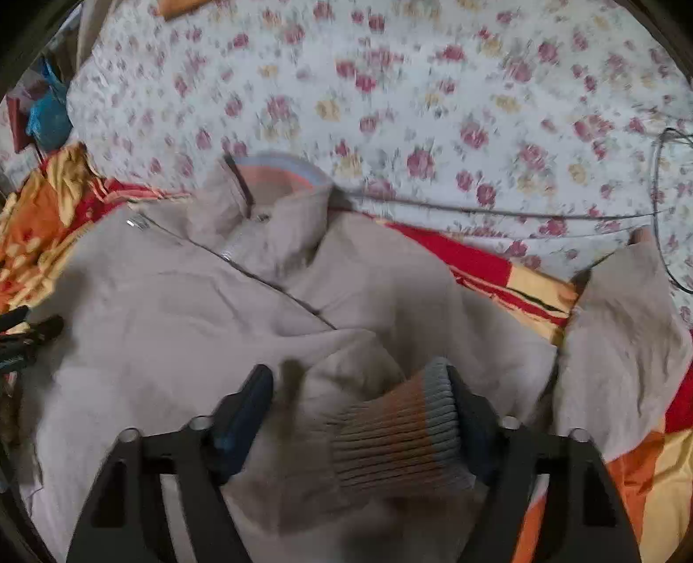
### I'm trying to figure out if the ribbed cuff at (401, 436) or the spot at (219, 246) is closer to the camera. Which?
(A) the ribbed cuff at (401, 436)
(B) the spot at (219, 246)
A

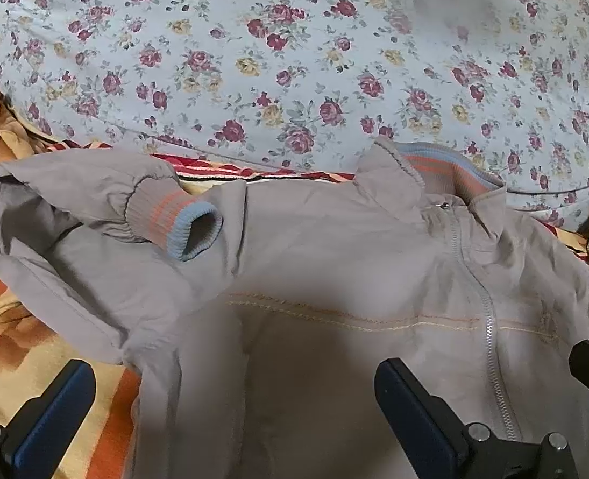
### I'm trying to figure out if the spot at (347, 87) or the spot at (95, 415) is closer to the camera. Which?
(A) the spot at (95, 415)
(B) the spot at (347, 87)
A

